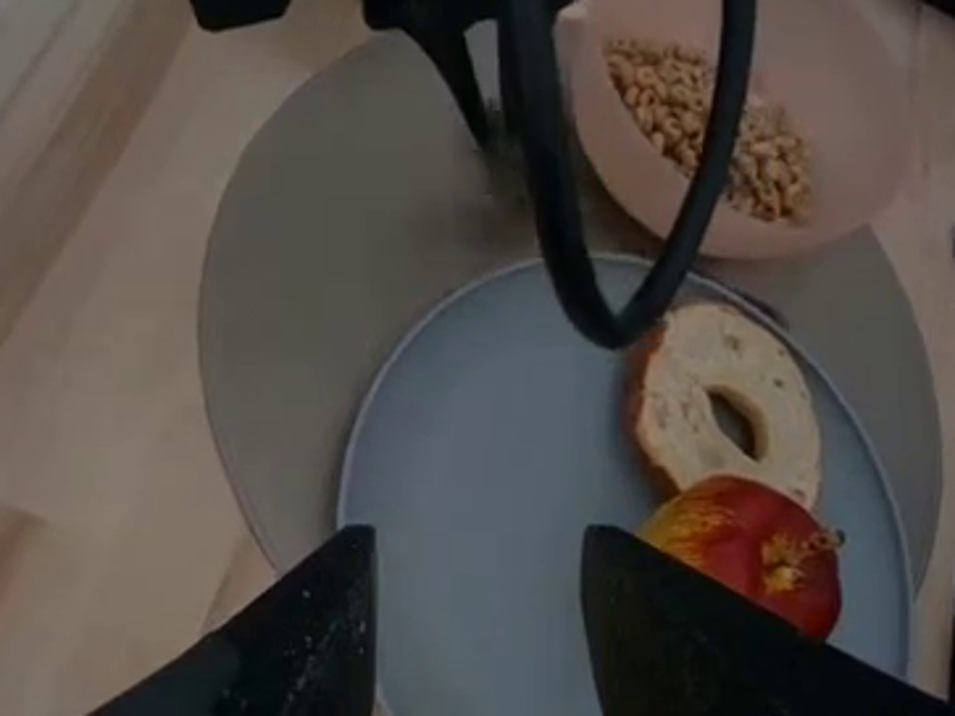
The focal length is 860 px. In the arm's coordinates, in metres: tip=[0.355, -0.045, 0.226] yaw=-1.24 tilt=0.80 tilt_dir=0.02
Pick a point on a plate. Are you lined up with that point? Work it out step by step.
Plate: pixel (493, 467)
Where the gripper would land, going straight down: (260, 712)
Error right in the image ≈ 0.092 m
Error up in the image ≈ 0.103 m
Image right, in the arm's axes = (cos(yaw), sin(yaw)) = (cos(-1.24), sin(-1.24)) = (0.325, -0.946)
Image up, in the arm's axes = (-sin(yaw), cos(yaw)) = (0.946, 0.325)
Move = error right × image right + error up × image up = 0.092 × (0.325, -0.946) + 0.103 × (0.946, 0.325) = (0.127, -0.054) m
Goal = tip + move = (0.355, -0.045) + (0.127, -0.054) = (0.482, -0.099) m
Length of the move = √(0.127² + (-0.054)²) = 0.138 m
Lined up (within 0.02 m)? 0.138 ≥ 0.02, so no
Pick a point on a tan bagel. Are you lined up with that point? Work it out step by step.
Tan bagel: pixel (709, 354)
Where the gripper would land, going straight down: (260, 712)
Error right in the image ≈ 0.192 m
Error up in the image ≈ 0.158 m
Image right, in the arm's axes = (cos(yaw), sin(yaw)) = (cos(-1.24), sin(-1.24)) = (0.325, -0.946)
Image up, in the arm's axes = (-sin(yaw), cos(yaw)) = (0.946, 0.325)
Move = error right × image right + error up × image up = 0.192 × (0.325, -0.946) + 0.158 × (0.946, 0.325) = (0.212, -0.130) m
Goal = tip + move = (0.355, -0.045) + (0.212, -0.130) = (0.567, -0.175) m
Length of the move = √(0.212² + (-0.130)²) = 0.249 m
Lined up (within 0.02 m)? 0.249 ≥ 0.02, so no
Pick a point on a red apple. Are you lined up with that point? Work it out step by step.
Red apple: pixel (732, 525)
Where the gripper would land, going straight down: (260, 712)
Error right in the image ≈ 0.153 m
Error up in the image ≈ 0.060 m
Image right, in the arm's axes = (cos(yaw), sin(yaw)) = (cos(-1.24), sin(-1.24)) = (0.325, -0.946)
Image up, in the arm's axes = (-sin(yaw), cos(yaw)) = (0.946, 0.325)
Move = error right × image right + error up × image up = 0.153 × (0.325, -0.946) + 0.060 × (0.946, 0.325) = (0.106, -0.125) m
Goal = tip + move = (0.355, -0.045) + (0.106, -0.125) = (0.461, -0.170) m
Length of the move = √(0.106² + (-0.125)²) = 0.164 m
Lined up (within 0.02 m)? 0.164 ≥ 0.02, so no
